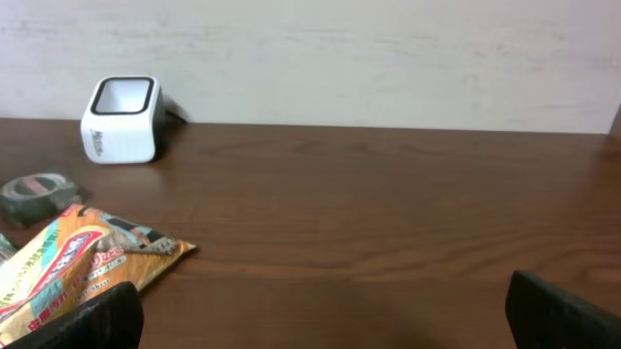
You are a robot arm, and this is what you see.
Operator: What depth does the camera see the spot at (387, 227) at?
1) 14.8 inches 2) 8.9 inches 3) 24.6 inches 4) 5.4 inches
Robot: 1) 14.8 inches
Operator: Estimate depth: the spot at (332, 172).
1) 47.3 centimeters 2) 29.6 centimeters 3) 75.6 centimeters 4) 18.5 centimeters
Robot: 1) 47.3 centimeters
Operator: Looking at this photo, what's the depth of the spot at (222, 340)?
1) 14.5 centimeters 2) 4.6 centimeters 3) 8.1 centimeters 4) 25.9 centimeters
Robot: 4) 25.9 centimeters
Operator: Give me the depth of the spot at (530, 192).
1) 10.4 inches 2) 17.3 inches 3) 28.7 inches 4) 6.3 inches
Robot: 2) 17.3 inches
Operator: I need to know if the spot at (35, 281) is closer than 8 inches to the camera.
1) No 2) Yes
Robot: 1) No
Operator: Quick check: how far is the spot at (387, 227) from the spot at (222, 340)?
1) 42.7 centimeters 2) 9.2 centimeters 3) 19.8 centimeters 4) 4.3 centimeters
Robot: 3) 19.8 centimeters
